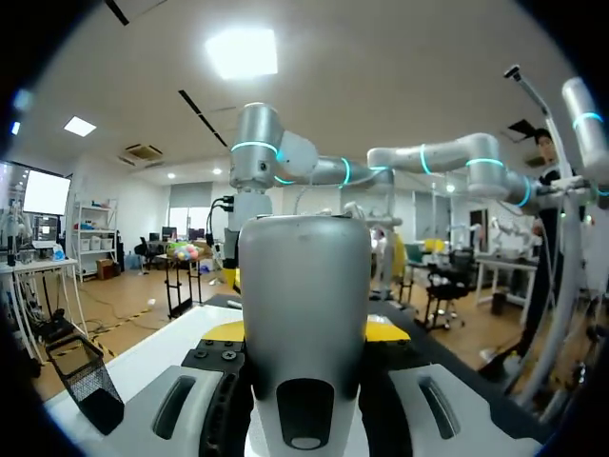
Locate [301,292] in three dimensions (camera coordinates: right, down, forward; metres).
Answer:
(-0.003, 0.020, 0.068)

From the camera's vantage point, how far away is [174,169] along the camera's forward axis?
150.63 inches

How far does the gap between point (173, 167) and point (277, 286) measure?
5.00m

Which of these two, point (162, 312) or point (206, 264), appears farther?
point (206, 264)

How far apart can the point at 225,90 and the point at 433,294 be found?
10.753 feet

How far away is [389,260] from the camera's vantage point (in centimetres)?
210.7

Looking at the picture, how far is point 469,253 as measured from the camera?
7.559 feet

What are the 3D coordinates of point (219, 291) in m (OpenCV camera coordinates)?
(-1.562, 0.979, 3.165)

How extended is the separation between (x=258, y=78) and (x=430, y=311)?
3476 millimetres

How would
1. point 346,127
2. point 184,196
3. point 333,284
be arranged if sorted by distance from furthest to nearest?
1. point 184,196
2. point 346,127
3. point 333,284

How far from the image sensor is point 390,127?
250.4cm

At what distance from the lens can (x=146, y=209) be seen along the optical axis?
404.7 cm

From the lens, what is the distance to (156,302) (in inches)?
84.18

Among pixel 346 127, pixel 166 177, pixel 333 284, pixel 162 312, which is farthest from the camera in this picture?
pixel 166 177

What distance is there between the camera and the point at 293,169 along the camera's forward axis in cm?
44.7

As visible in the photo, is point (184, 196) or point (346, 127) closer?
point (346, 127)

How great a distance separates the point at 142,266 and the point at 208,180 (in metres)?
2.89

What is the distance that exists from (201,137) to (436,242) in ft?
17.46

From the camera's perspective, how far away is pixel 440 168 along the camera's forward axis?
1.654 ft

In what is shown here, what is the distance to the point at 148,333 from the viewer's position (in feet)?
4.38

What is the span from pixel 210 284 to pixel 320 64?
391.5 cm

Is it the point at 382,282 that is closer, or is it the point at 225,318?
the point at 225,318

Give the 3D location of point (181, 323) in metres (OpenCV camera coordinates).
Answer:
(-0.335, 0.230, 0.414)
